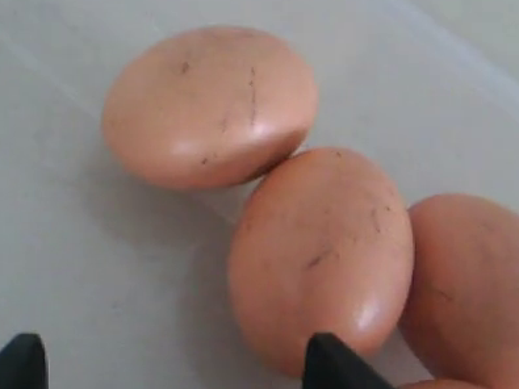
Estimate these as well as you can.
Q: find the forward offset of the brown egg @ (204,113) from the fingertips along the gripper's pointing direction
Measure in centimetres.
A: 5.1cm
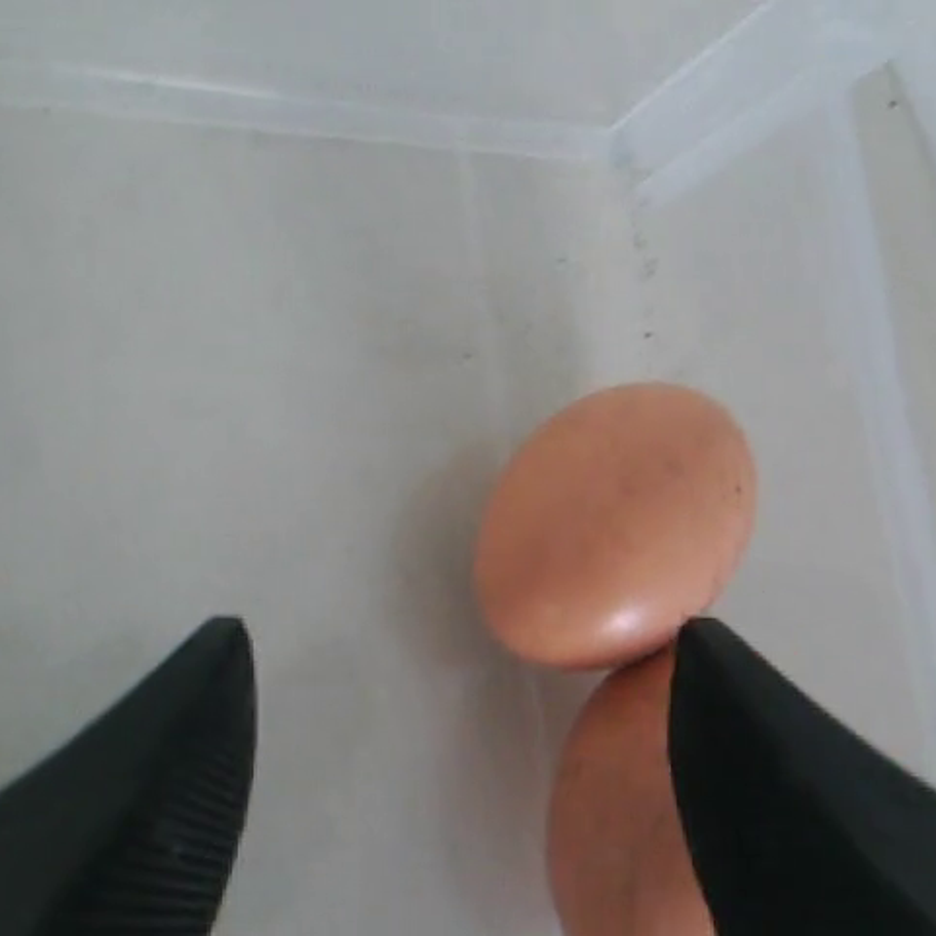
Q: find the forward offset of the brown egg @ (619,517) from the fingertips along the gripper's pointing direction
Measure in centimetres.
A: 2.9cm
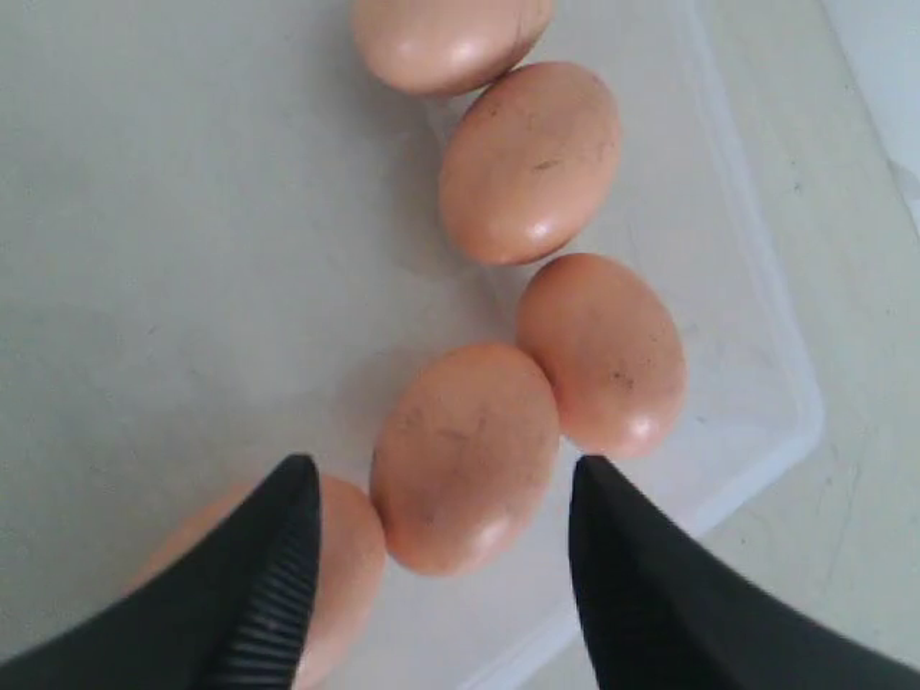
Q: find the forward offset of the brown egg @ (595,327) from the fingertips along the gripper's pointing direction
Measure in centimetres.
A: 6.7cm
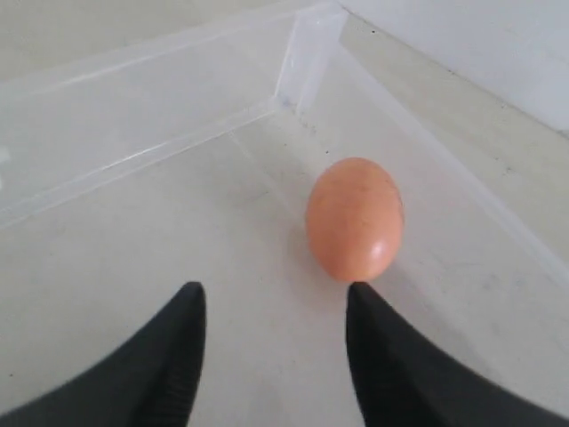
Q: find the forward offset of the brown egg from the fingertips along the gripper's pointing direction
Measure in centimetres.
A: 6.1cm
